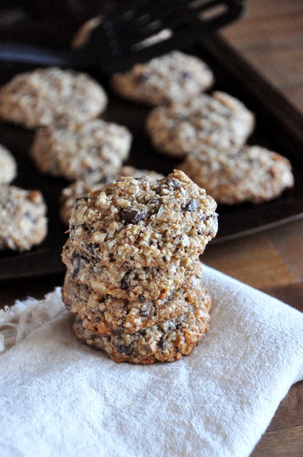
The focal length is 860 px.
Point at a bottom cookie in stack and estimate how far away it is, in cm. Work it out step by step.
Pixel: (155, 336)
Edge pixels: (82, 342), (207, 325)
Span in the image = sqrt((207 - 82)^2 + (342 - 325)^2) = 126 px
Actual span ≈ 6.0 cm
Depth = focal length * actual span / span in the image = 860 * 6.0 / 126 = 41.0 cm
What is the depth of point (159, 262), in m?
0.38
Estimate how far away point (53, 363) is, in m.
0.41
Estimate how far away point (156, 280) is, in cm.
38.1
